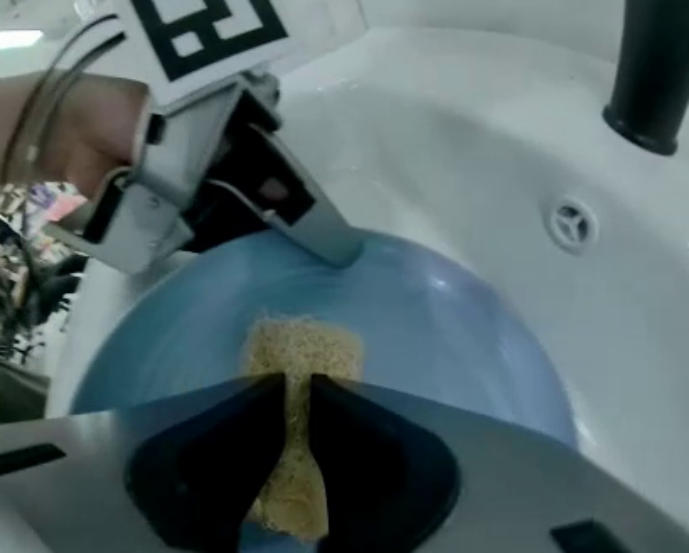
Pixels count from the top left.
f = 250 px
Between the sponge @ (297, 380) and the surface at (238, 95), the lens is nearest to the surface at (238, 95).
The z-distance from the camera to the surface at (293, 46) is 75 mm.
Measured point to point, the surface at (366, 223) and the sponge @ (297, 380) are 170 mm apart.
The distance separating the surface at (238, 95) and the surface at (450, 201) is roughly 165 mm.
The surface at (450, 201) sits 188 mm from the camera.
